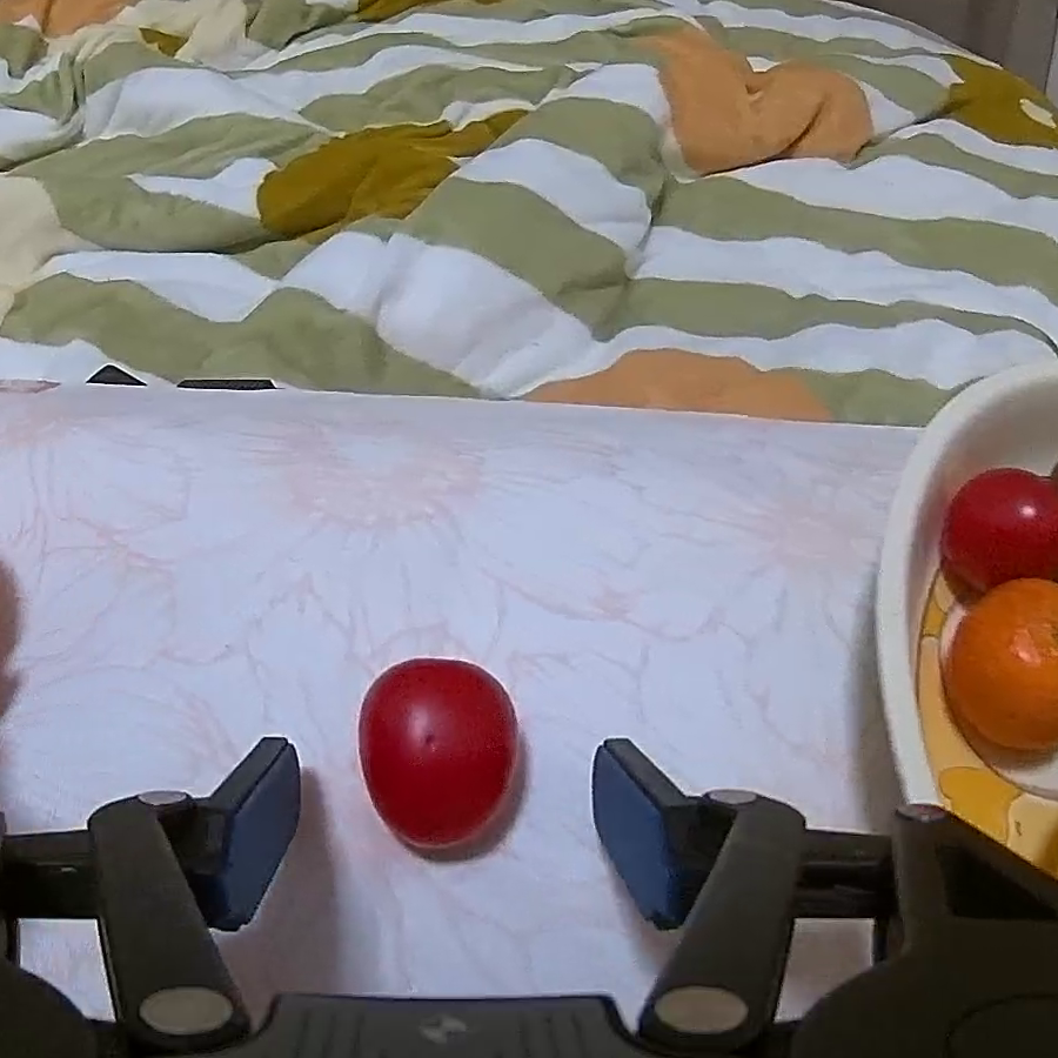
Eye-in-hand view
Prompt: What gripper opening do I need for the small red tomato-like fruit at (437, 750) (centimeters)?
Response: Maybe 2.9 centimeters.

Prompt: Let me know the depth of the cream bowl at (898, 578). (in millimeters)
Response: It's 153 millimeters away.

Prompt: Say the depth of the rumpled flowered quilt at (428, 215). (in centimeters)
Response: I'd say 49.5 centimeters.

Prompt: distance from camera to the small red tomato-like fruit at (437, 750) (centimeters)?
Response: About 15.2 centimeters from the camera.

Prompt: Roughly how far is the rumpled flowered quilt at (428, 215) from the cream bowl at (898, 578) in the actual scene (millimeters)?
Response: Close to 411 millimeters.

